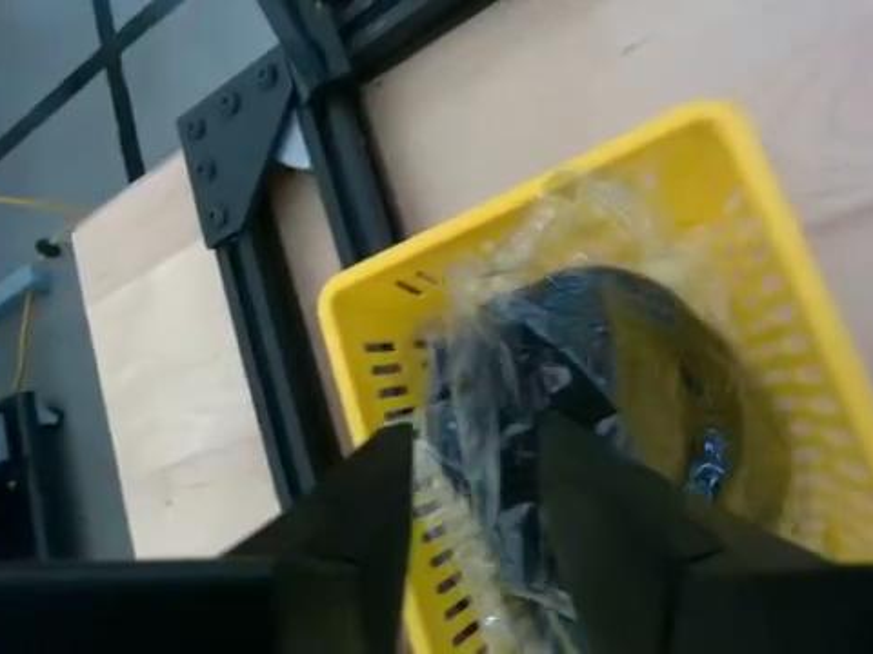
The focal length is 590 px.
If the gripper were to line up with the yellow bin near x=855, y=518, would it shift left or right?
Relative to my fingers, the yellow bin is on my right.

How much more forward travel do the fingers need to be level with the yellow bin?
Counting only the direction the gripper points, the yellow bin is ahead of the jaw tips by 0.9 centimetres.

tell me up or down in the wrist image to point at the yellow bin
For the jaws to point directly at the yellow bin, the camera frame direction is down.

